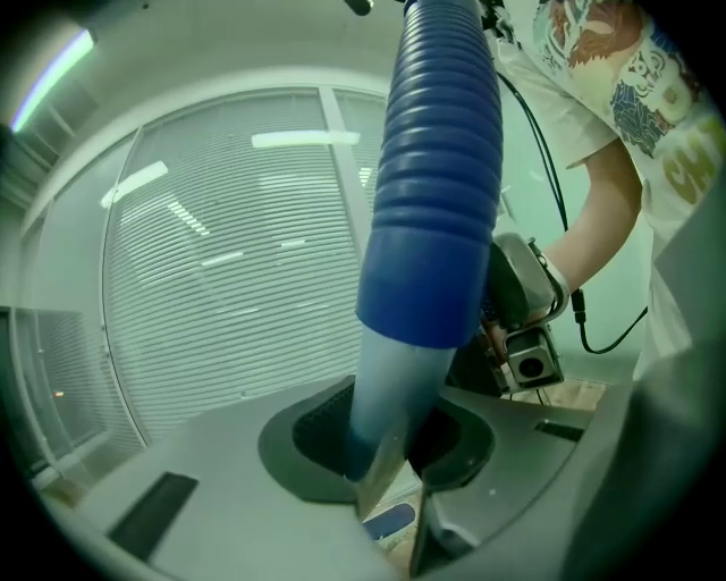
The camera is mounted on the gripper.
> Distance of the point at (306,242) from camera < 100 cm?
Yep.
